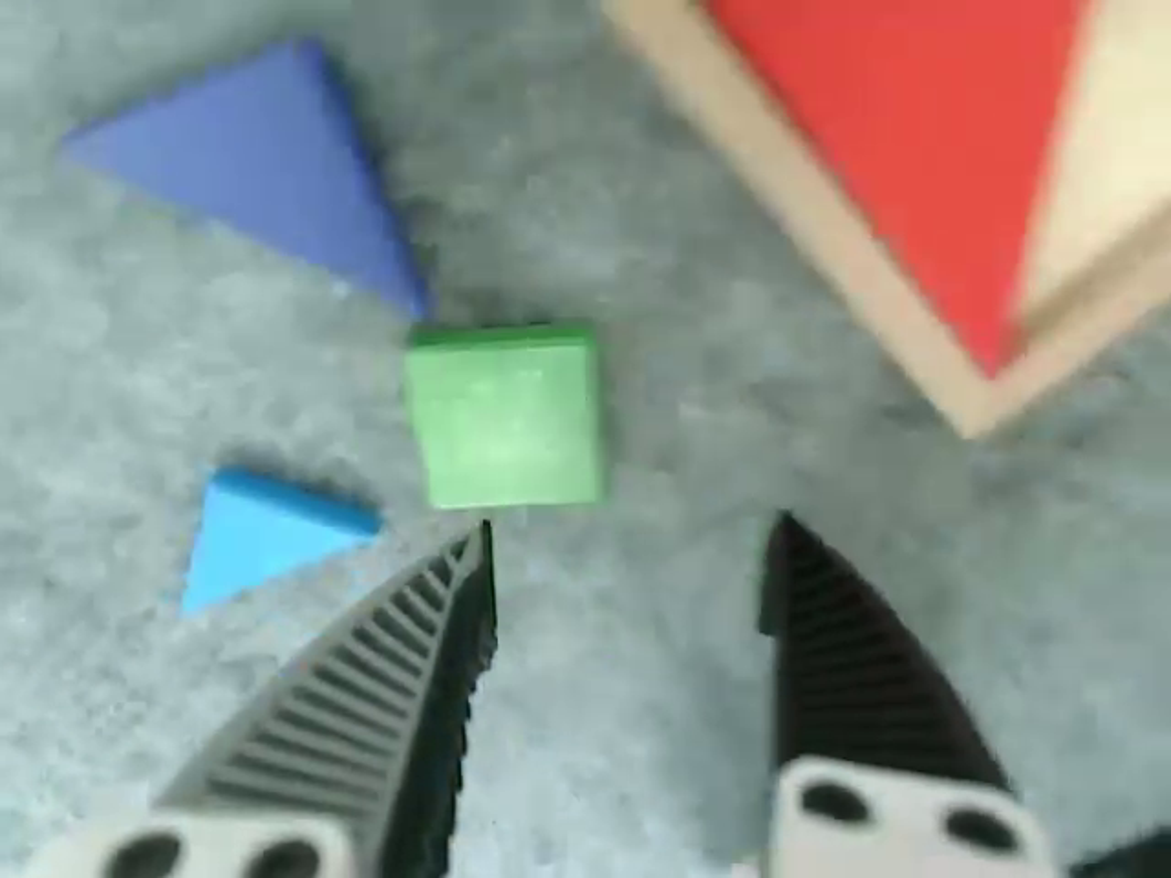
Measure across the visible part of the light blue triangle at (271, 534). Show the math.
Physical span ≈ 2.2 cm
Opposite edges: (245, 469), (286, 571)
Span in the image = √((286 - 245)² + (571 - 469)²) = 110 px
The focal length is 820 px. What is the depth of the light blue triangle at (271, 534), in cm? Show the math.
Distance = focal length · physical span / span in the image = 820 · 2.2 / 110 = 16.4 cm
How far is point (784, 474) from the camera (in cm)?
17.4
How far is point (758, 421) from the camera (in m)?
0.169
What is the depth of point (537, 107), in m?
0.144
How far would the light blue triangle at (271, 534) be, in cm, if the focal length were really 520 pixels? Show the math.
Distance = focal length · physical span / span in the image = 520 · 2.2 / 110 = 10.4 cm
